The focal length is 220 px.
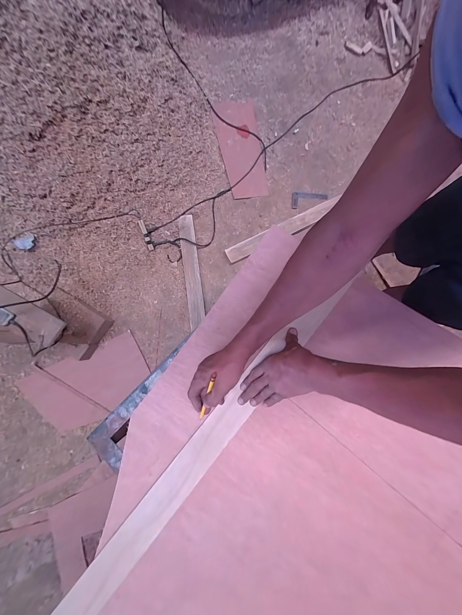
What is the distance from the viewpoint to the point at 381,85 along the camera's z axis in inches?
49.70

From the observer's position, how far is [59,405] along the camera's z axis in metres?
1.032

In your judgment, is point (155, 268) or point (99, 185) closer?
point (99, 185)

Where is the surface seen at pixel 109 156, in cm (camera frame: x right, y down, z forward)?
(-51.6, -64.4, 93.6)

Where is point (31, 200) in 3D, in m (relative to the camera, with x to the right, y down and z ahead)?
(-0.797, -0.427, 0.881)

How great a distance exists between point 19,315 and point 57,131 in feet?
2.299

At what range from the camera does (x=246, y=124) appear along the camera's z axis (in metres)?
1.209

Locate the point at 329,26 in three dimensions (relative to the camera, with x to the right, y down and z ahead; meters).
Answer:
(0.542, -1.545, 1.212)

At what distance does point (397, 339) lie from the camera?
0.520 meters

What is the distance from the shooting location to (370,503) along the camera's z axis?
463 millimetres

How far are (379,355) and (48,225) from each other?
50.77 inches

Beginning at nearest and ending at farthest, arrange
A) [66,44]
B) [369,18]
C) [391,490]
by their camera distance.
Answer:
[391,490] < [66,44] < [369,18]

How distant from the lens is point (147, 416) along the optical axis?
487 millimetres

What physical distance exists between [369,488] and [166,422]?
1.497ft

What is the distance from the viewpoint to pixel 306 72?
1240 mm

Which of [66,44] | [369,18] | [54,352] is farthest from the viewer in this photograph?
[369,18]

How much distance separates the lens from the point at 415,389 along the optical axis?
0.235m

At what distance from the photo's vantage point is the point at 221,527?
1.514 ft

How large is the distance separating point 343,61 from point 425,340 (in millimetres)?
1645

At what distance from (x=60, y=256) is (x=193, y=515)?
1109 mm

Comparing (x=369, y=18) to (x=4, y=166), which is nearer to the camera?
(x=4, y=166)

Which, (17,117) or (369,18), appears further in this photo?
(369,18)

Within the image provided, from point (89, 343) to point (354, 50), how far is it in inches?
82.98
